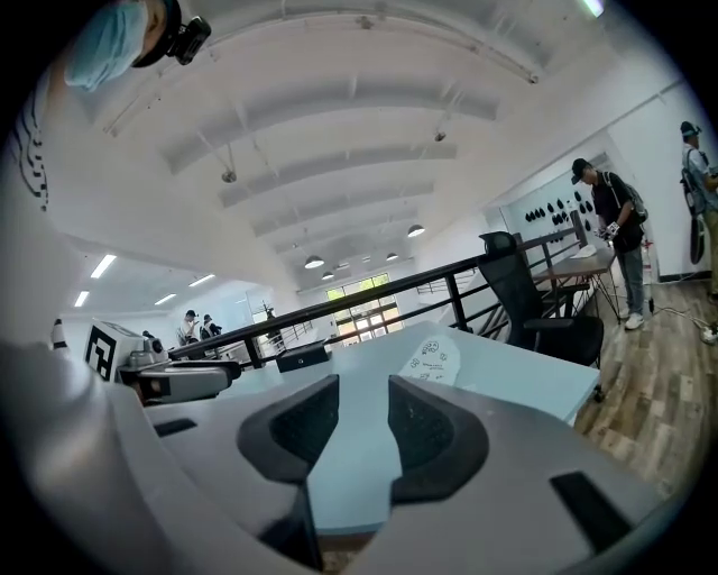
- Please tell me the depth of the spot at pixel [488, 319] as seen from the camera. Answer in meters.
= 2.63
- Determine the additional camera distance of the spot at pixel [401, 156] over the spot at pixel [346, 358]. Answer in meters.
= 2.59
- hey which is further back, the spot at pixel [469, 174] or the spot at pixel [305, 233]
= spot at pixel [305, 233]
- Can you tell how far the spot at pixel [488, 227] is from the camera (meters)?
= 3.96
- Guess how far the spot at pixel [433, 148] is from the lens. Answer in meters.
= 3.24
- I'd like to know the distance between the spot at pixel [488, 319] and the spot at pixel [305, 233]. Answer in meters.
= 5.33
